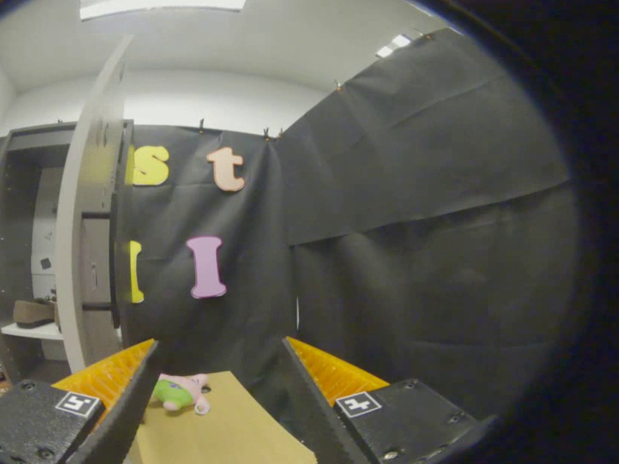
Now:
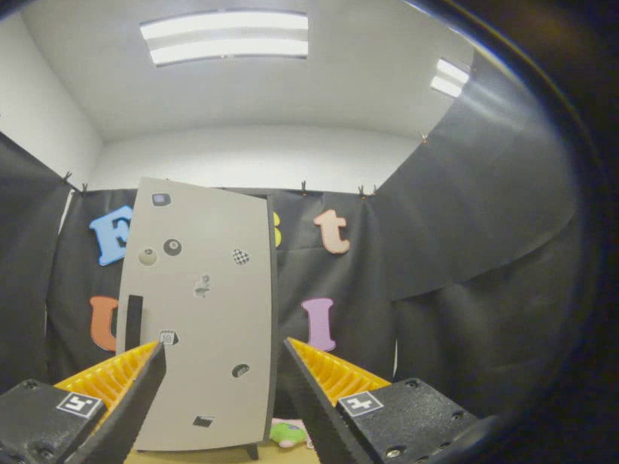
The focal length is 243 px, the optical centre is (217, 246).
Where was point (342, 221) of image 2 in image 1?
[238, 159]
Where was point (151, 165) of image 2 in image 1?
[58, 109]
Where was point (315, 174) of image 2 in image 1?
[218, 114]
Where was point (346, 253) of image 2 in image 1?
[239, 191]
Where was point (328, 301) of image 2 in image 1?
[216, 241]
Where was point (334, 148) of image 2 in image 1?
[250, 93]
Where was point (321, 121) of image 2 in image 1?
[243, 68]
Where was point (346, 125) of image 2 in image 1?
[271, 74]
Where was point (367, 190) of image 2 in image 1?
[273, 132]
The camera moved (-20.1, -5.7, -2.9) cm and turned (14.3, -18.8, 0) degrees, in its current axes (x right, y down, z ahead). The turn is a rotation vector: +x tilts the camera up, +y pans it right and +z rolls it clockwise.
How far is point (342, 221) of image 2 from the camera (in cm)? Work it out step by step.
In image 1: (238, 159)
Lens distortion: too large to triangulate
Depth by eye ≈ 122.2 cm
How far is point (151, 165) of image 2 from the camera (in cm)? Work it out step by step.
In image 1: (58, 109)
Lens distortion: too large to triangulate
Depth by eye ≈ 198.3 cm
